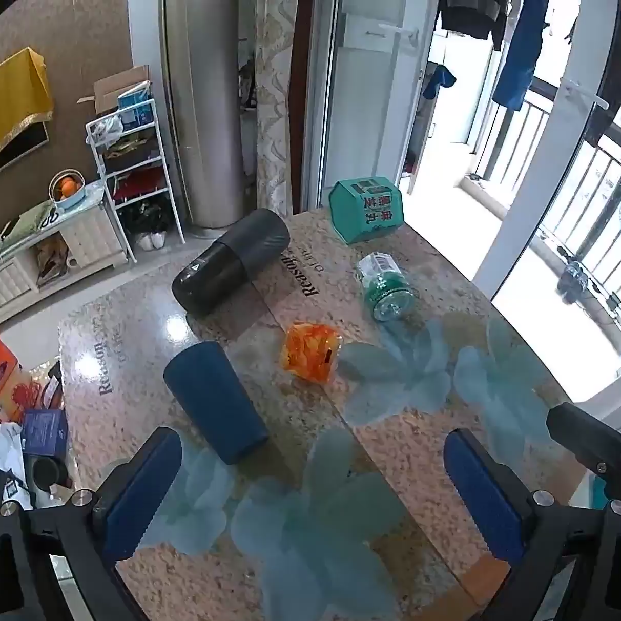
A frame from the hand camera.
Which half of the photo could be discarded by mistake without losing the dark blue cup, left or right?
right
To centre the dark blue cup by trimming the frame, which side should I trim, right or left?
right
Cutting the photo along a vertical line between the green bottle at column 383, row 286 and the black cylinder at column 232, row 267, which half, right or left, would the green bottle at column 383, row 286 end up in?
right
